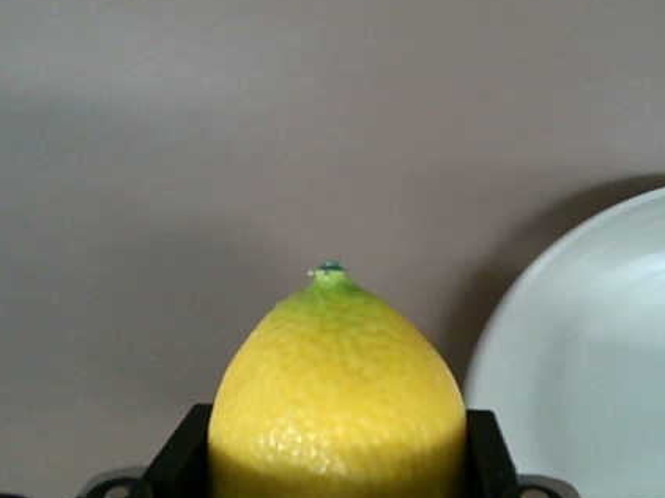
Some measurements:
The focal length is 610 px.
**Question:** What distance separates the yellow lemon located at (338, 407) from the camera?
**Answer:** 12.5 cm

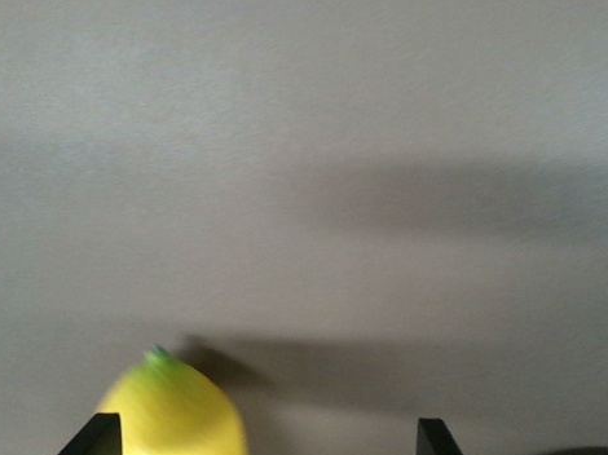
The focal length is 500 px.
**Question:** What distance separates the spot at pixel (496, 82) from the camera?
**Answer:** 20.2 cm

